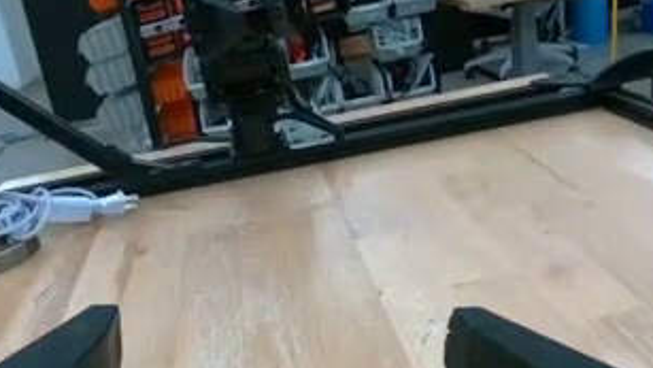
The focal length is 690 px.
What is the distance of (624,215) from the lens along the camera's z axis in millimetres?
537

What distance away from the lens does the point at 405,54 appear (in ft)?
7.718

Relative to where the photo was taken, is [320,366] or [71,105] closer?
[320,366]

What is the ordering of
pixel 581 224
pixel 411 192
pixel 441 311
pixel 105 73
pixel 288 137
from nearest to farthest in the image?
pixel 441 311
pixel 581 224
pixel 411 192
pixel 288 137
pixel 105 73

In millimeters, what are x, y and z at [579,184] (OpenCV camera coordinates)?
(203, 1, 604)

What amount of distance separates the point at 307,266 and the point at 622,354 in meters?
0.222

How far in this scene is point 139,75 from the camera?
8.463 feet

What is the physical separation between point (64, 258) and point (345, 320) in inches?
11.82

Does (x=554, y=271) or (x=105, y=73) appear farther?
(x=105, y=73)

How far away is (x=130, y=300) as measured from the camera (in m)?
0.513

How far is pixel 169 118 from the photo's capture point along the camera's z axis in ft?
8.656

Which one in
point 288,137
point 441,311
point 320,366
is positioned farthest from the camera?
point 288,137

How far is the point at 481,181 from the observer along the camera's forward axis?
0.639 meters

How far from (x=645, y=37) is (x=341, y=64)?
2281mm

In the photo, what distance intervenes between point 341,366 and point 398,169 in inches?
12.90

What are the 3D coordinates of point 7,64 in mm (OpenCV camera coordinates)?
(-2289, -864, 4678)

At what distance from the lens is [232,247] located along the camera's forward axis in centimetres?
57.9

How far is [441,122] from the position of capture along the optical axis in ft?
2.521

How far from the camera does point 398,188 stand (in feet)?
2.138

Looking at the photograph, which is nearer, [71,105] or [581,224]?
[581,224]

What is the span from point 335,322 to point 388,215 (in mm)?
168

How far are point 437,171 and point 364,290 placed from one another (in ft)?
0.742

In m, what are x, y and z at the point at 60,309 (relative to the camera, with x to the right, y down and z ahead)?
(-0.209, 0.099, 0.513)
